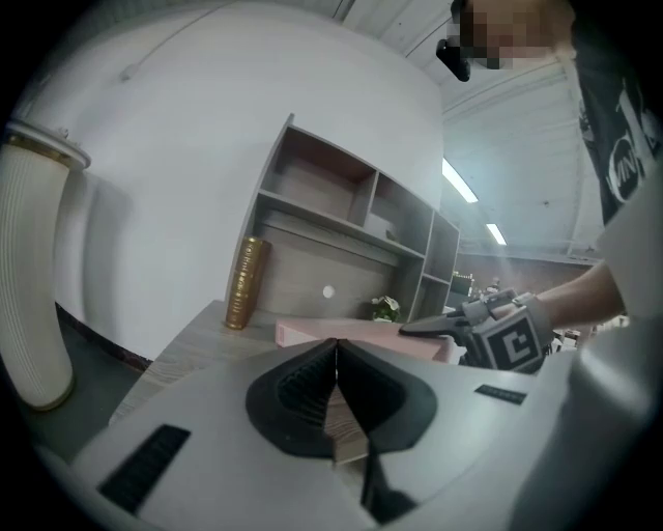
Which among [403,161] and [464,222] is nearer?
[403,161]

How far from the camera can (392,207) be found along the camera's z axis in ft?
2.100

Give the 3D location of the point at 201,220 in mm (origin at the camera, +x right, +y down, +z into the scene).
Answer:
(-408, -138, 393)

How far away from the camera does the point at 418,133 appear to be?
688mm

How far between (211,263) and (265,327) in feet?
0.865

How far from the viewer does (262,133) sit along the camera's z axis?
0.424 m

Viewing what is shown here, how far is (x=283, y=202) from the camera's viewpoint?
14.61 inches

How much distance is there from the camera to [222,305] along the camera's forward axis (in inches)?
16.10

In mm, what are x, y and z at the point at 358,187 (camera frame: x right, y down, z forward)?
(96, -286, 539)

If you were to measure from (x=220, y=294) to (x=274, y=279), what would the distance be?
0.184 metres

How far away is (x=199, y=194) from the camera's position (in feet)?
1.246

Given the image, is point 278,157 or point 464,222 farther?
point 464,222

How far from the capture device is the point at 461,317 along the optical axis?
0.512 feet

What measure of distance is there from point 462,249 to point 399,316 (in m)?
4.982

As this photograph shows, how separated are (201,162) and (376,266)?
74.9cm

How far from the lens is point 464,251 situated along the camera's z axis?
12.698 feet

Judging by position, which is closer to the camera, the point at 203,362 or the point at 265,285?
the point at 203,362
